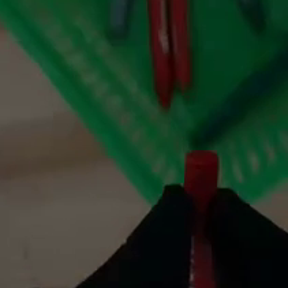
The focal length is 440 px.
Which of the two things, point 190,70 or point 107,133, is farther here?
point 190,70

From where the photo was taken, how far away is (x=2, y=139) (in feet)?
0.738

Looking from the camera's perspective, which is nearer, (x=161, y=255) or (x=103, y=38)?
(x=161, y=255)

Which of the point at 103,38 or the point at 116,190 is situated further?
the point at 116,190

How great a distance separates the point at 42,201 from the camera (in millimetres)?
230

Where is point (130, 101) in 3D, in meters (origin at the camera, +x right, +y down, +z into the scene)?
(-0.005, -0.017, 0.181)

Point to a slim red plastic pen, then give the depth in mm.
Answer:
[199,179], 103 mm

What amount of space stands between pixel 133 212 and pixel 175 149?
1.98 inches

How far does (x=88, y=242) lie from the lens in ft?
0.760

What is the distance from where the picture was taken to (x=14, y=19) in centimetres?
14.6

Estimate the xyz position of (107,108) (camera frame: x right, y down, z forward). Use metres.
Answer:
(-0.013, -0.013, 0.162)

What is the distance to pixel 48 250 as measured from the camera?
0.780 ft

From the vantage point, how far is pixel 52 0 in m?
0.182

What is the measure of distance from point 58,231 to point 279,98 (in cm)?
13.0

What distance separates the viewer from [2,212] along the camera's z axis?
23.7cm

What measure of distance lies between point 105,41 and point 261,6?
6.8 centimetres

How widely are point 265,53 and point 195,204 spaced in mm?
106

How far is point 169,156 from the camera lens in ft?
0.589
